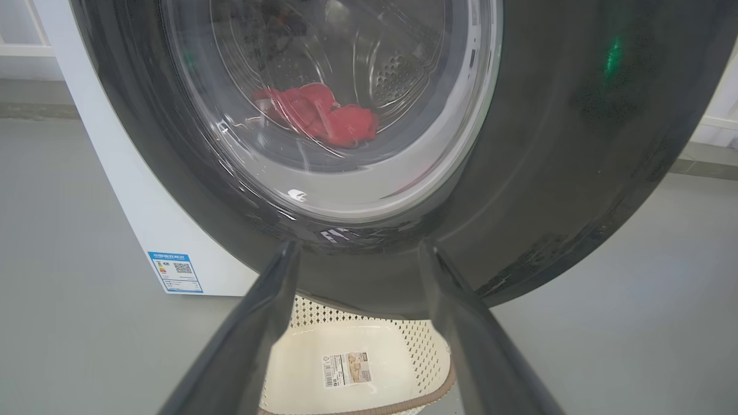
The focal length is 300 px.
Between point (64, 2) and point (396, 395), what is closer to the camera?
point (64, 2)

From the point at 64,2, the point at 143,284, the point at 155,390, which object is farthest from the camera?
the point at 143,284

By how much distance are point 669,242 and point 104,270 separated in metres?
1.409

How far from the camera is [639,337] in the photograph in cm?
59.4

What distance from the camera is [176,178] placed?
1.066 feet

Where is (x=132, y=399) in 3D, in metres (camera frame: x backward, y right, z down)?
(-0.415, -0.347, 0.283)

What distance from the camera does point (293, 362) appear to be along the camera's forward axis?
48.4 cm

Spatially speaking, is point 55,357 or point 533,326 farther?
point 533,326

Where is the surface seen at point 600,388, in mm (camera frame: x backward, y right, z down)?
(-508, 394, 308)

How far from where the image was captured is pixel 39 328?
46.2 cm

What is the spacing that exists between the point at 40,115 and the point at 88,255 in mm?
702

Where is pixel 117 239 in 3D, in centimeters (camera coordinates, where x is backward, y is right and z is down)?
(-61.8, -54.6, 7.1)

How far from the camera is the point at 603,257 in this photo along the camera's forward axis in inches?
30.05

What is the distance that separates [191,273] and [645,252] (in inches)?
42.66

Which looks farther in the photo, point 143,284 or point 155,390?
point 143,284

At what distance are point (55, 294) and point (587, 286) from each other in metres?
1.090

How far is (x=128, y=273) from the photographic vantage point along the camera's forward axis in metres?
0.568

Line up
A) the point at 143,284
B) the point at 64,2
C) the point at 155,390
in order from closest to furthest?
the point at 64,2
the point at 155,390
the point at 143,284

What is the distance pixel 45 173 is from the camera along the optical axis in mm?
734

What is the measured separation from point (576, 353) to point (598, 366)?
0.039 meters

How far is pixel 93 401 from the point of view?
403 mm

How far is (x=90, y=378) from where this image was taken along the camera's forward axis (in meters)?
0.424

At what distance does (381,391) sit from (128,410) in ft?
1.208
